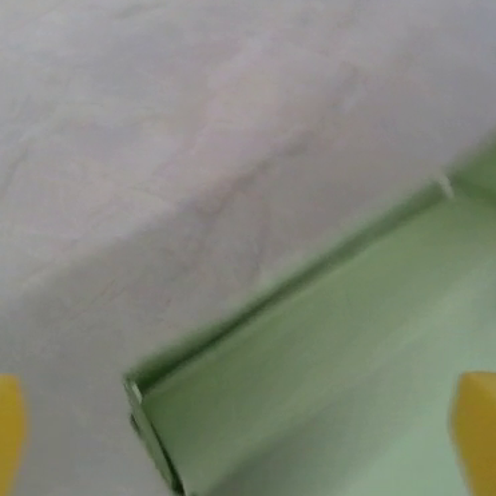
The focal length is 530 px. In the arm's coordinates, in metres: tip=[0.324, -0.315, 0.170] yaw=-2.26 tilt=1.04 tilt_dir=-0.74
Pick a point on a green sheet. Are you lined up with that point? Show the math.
Green sheet: at (301, 409)
Spot straight below the gripper: (222, 444)
Error right in the picture ≈ 0.021 m
Error up in the picture ≈ 0.009 m
Picture right, in the arm's axes = (cos(yaw), sin(yaw)) = (cos(-2.26), sin(-2.26)) = (-0.636, -0.772)
Picture up, in the arm's axes = (-sin(yaw), cos(yaw)) = (0.772, -0.636)
Move = error right × picture right + error up × picture up = 0.021 × (-0.636, -0.772) + 0.009 × (0.772, -0.636) = (-0.006, -0.022) m
Goal = tip + move = (0.324, -0.315) + (-0.006, -0.022) = (0.318, -0.337) m
Length of the move = √((-0.006)² + (-0.022)²) = 0.023 m
Lined up (within 0.02 m)? 0.023 ≥ 0.02, so no
